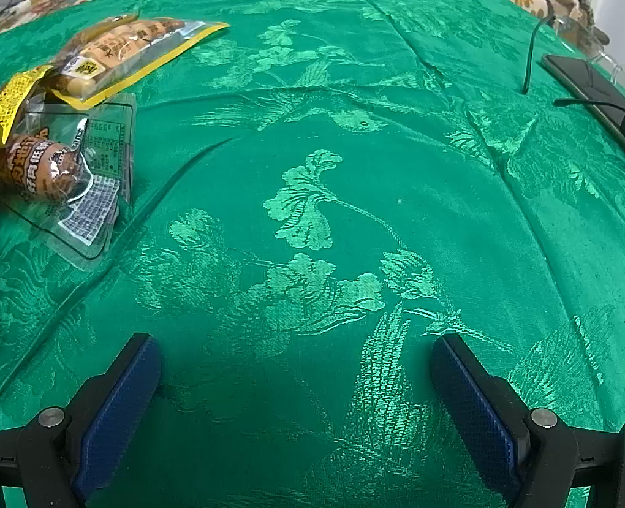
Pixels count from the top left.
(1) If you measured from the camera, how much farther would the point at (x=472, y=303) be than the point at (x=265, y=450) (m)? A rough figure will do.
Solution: 0.03 m
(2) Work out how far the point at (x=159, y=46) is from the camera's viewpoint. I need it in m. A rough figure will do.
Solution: 0.22 m
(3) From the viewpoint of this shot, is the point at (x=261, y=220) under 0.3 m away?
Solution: Yep
